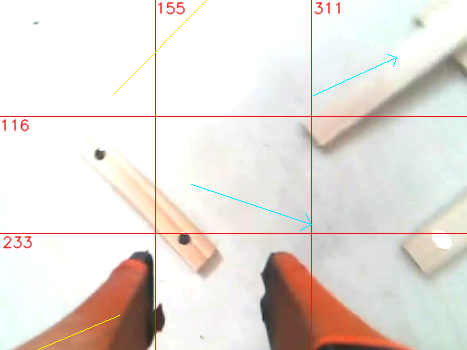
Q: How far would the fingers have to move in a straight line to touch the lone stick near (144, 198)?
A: Approx. 130 millimetres
